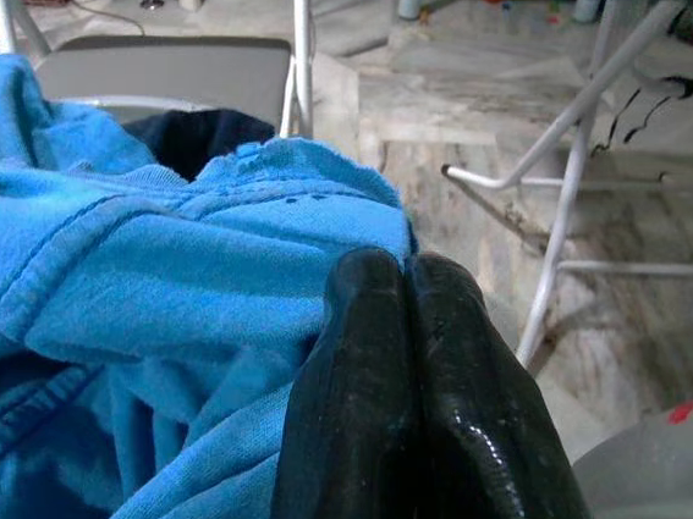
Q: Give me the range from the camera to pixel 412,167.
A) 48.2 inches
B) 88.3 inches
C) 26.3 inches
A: A)
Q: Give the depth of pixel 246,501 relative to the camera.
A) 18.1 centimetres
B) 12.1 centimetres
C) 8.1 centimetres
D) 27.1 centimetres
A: C)
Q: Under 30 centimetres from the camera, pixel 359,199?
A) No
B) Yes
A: B)
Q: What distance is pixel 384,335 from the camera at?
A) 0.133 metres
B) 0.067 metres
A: B)
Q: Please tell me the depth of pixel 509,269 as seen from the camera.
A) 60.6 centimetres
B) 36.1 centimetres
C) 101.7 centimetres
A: C)
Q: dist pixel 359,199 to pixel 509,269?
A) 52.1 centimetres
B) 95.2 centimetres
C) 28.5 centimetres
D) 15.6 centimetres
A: B)
